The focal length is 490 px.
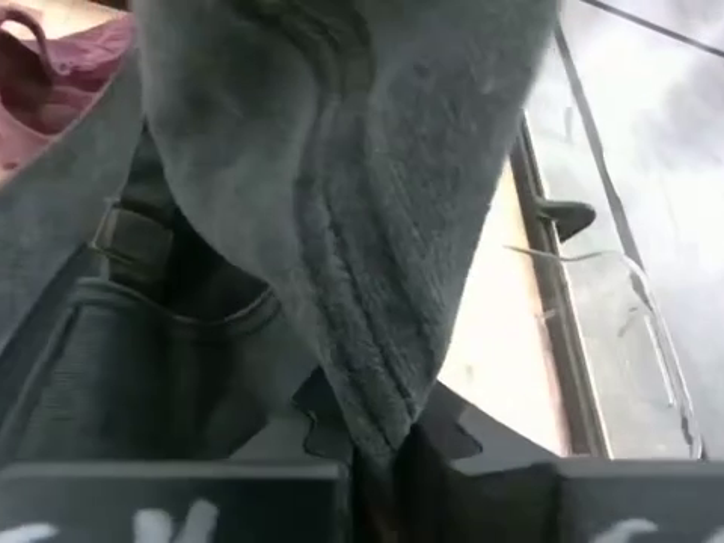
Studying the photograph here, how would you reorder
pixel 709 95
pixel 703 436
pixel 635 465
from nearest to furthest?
pixel 635 465 < pixel 703 436 < pixel 709 95

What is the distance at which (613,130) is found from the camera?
2.434 m

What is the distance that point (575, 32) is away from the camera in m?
2.728

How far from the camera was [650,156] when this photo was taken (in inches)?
97.21

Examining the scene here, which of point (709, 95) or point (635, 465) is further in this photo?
point (709, 95)

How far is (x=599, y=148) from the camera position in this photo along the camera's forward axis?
232.1 centimetres

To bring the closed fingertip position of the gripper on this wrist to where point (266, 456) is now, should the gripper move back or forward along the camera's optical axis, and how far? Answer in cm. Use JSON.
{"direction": "back", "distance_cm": 5.2}

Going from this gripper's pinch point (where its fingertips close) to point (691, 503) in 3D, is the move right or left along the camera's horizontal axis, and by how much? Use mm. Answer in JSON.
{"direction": "right", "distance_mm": 25}

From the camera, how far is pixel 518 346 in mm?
473

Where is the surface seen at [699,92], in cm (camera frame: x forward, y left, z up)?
(296.1, -190.3, 101.7)

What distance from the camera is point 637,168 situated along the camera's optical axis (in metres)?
2.368

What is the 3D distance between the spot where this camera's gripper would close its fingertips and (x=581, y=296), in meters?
0.446

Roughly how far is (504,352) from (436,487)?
0.419m

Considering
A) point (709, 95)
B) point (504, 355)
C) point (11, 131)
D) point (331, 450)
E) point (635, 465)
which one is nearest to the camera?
point (635, 465)

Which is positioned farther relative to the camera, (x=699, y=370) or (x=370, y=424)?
(x=699, y=370)

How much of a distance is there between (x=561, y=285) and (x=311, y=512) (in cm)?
51.7

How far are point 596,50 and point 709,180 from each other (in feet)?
2.887

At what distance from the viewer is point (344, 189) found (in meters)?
0.082

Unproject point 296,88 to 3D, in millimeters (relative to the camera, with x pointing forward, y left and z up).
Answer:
(86, 12, 32)

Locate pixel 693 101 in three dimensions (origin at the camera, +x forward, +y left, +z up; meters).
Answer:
(2.889, -1.826, 0.943)

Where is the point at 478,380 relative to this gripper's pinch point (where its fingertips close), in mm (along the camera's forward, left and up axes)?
(329, -101, -76)

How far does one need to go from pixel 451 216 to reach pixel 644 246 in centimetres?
234.3

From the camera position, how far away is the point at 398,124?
8.0cm

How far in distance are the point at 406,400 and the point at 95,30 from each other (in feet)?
1.404

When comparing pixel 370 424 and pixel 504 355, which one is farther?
pixel 504 355

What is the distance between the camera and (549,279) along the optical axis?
1.699 ft
